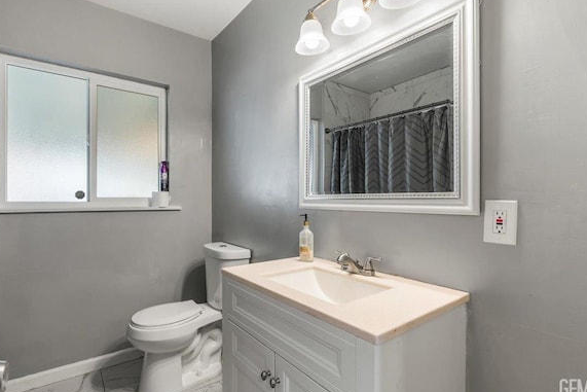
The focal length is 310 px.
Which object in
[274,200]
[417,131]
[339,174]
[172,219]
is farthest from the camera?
[172,219]

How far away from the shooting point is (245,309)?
1188 millimetres

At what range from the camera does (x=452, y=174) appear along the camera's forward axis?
104 centimetres

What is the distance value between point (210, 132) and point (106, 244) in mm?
1112

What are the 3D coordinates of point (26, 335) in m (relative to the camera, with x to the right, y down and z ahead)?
(-1.57, 0.82, 1.73)

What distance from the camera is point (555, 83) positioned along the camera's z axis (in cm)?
85

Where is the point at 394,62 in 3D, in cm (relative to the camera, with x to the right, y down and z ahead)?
(39, -52, 122)

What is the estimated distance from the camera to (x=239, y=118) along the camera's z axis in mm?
2114

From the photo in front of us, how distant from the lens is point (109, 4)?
196 centimetres

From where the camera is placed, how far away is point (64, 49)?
1842mm

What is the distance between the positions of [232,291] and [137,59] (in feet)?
5.93

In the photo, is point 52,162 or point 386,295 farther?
point 52,162

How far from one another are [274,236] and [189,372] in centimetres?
99

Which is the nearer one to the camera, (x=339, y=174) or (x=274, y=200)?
(x=339, y=174)

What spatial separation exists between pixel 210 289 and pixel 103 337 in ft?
2.56

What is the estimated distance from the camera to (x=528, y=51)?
891 millimetres

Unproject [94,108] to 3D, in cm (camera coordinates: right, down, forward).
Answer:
(-135, -59, 202)

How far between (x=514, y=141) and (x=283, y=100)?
1.15m

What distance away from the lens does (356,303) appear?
92cm

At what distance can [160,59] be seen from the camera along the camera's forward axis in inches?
86.9

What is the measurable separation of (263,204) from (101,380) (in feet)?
4.85

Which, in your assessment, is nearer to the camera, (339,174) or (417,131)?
(417,131)

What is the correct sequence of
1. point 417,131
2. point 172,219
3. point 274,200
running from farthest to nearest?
point 172,219 → point 274,200 → point 417,131
